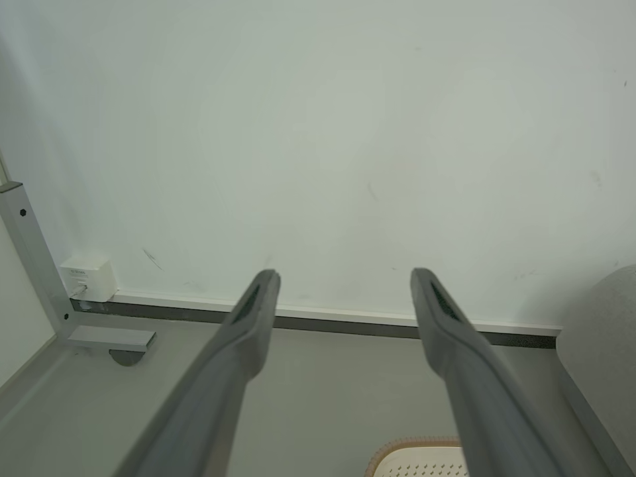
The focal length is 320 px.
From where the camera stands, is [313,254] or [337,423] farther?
[313,254]

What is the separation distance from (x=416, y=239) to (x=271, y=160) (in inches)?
13.07

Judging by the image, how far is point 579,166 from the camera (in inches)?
22.54

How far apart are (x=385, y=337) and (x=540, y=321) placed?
15.02 inches

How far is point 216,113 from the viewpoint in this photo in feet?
1.941

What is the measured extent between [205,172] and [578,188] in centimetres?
72.2

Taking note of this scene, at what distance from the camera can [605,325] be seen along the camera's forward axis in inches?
19.82

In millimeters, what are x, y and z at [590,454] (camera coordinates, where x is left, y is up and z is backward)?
(-494, -391, -517)

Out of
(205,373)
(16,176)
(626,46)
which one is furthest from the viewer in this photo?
(16,176)

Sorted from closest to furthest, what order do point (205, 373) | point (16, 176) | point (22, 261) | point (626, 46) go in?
1. point (205, 373)
2. point (626, 46)
3. point (22, 261)
4. point (16, 176)

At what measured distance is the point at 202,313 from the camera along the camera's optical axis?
788 mm

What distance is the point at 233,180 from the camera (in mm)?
643

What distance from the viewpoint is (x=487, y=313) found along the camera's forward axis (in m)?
0.741

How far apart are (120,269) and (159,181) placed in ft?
0.839

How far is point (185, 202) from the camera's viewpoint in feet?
2.204

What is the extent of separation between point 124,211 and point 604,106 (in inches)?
36.62

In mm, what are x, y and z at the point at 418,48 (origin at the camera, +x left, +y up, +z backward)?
(-161, 307, -518)

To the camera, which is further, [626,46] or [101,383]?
[101,383]

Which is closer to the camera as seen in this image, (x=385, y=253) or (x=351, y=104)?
(x=351, y=104)

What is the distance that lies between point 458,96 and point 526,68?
0.374 feet

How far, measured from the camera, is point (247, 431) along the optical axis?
565 millimetres

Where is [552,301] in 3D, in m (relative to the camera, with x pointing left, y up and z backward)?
(-0.550, -0.146, -0.711)

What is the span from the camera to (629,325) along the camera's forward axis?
1.519 feet
